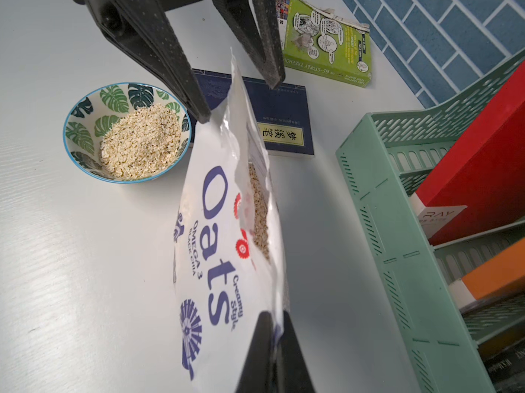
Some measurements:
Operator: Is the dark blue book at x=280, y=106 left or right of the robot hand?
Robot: Right
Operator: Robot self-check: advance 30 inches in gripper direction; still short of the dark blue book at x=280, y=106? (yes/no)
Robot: No
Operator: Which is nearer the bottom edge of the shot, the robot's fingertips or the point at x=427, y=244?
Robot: The robot's fingertips
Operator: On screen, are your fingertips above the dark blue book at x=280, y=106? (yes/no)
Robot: No
